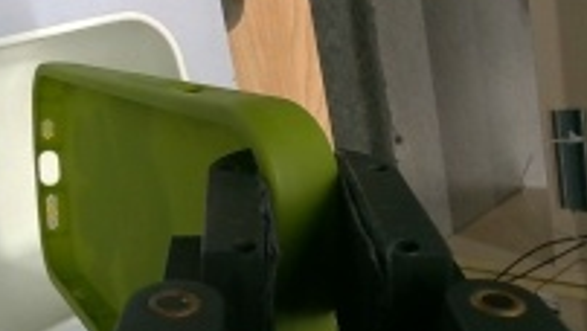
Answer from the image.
Seen from the camera, the spot at pixel [582, 164] lies at a depth of 1.32 m.
Seen from the camera, the spot at pixel [207, 82] lies at a depth of 0.36 m.
Seen from the camera, the spot at pixel [521, 71] lies at a depth of 2.01 m.
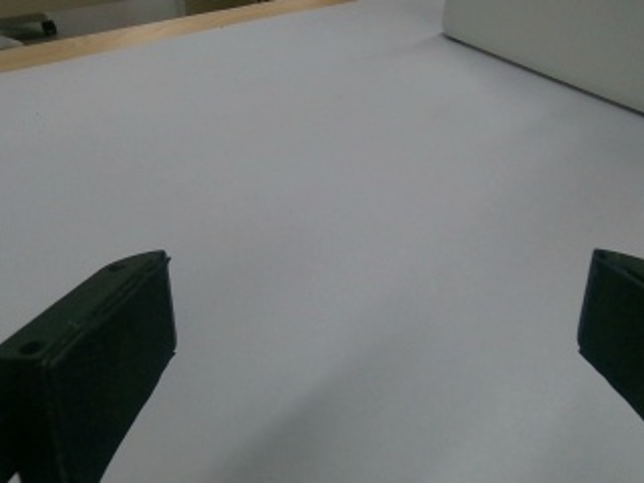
Seen from the camera, the spot at pixel [457, 397] lies at a depth of 0.16 m.
Seen from the camera, the spot at pixel [423, 39] lies at a depth of 0.41 m.
Seen from the camera, the spot at pixel [284, 212] lies at a depth of 0.22 m.
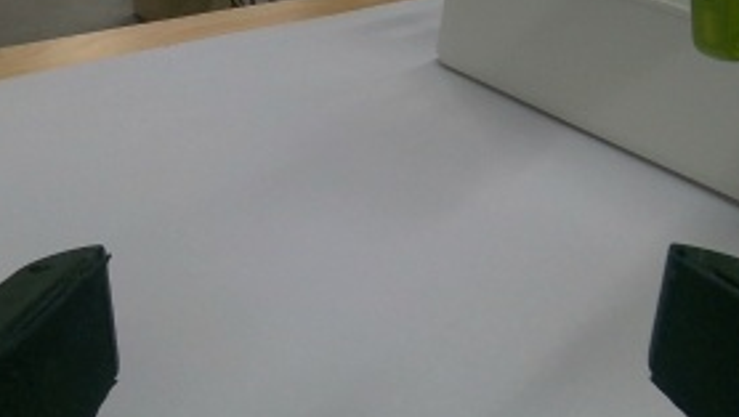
Seen from the camera, the spot at pixel [663, 184] lies at a depth of 0.37 m.
Seen from the camera, the spot at pixel [586, 381] lies at a depth of 0.23 m.
Seen from the camera, the spot at pixel [195, 134] lies at a depth of 0.33 m.
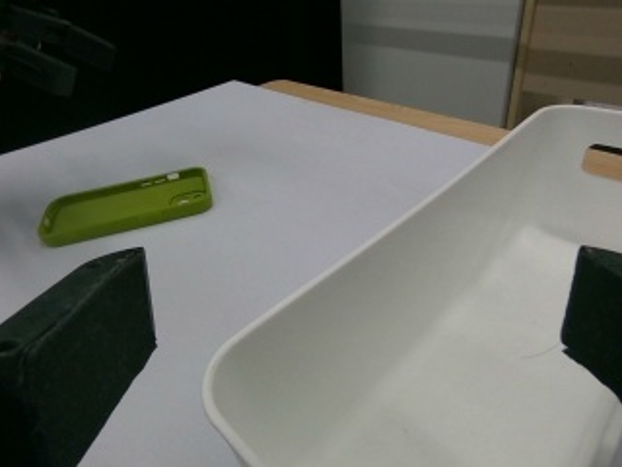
Seen from the camera, the spot at pixel [160, 121] lies at a depth of 0.61 m.
Seen from the camera, the spot at pixel [615, 51] lies at a depth of 1.18 m.
Seen from the camera, the spot at pixel [430, 292] lies at a depth of 0.23 m.
